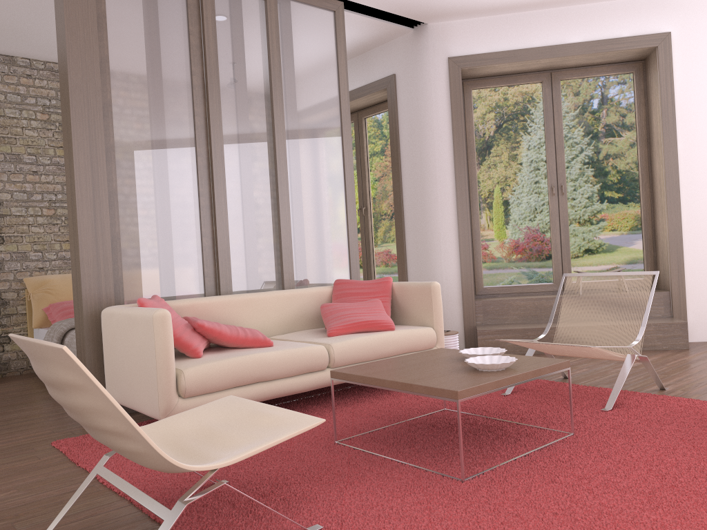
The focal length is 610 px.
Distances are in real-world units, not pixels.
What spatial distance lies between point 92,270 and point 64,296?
2.60m

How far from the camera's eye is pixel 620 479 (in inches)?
95.8

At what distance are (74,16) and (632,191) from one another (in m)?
5.14

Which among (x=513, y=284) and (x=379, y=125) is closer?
(x=513, y=284)

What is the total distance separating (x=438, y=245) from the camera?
20.0 ft

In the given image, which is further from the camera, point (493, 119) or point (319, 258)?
point (493, 119)

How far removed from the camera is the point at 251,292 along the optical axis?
4754 mm

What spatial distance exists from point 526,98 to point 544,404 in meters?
3.69

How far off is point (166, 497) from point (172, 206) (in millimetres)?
2398

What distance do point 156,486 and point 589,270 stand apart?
192 inches

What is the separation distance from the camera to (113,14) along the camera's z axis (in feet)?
13.7

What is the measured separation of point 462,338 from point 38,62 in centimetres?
522

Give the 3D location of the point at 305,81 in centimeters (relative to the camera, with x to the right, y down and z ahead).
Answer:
(-40, -153, 510)

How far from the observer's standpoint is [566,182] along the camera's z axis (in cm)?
621

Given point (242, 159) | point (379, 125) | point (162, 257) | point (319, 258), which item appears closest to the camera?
point (162, 257)

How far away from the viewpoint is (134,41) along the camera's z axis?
168 inches

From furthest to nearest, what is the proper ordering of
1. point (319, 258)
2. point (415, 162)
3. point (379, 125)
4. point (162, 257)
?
point (379, 125) > point (415, 162) > point (319, 258) > point (162, 257)

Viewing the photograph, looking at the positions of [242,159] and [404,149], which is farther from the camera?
[404,149]

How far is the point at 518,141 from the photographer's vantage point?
247 inches

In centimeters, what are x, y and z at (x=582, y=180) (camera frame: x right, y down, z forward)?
(231, -85, 618)

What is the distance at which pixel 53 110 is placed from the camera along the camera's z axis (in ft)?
21.2

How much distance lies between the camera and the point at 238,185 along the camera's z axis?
4711 millimetres

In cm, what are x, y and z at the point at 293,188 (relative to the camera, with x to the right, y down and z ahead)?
(-49, -63, 498)
